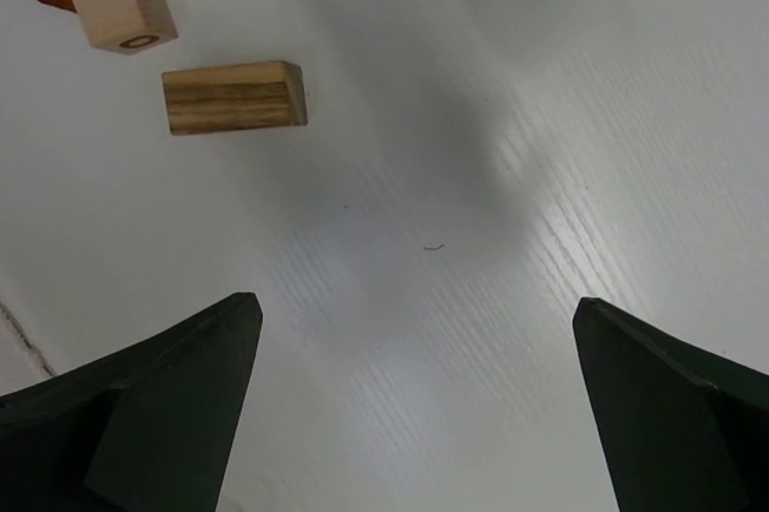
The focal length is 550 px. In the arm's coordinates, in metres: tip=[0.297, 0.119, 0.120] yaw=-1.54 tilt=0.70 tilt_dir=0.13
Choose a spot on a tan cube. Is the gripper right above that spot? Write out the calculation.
Tan cube: pixel (122, 6)
Going straight down, the gripper lands at: (437, 236)
Offset right in the image ≈ -0.144 m
Offset up in the image ≈ 0.111 m
Image right, in the arm's axes = (cos(yaw), sin(yaw)) = (cos(-1.54), sin(-1.54)) = (0.031, -1.000)
Image up, in the arm's axes = (-sin(yaw), cos(yaw)) = (1.000, 0.031)
Move = offset right × image right + offset up × image up = -0.144 × (0.031, -1.000) + 0.111 × (1.000, 0.031) = (0.107, 0.147) m
New position = tip + move = (0.297, 0.119) + (0.107, 0.147) = (0.404, 0.266) m
Distance to move = √(0.107² + 0.147²) = 0.182 m
Lined up (within 0.02 m)? 0.182 ≥ 0.02, so no
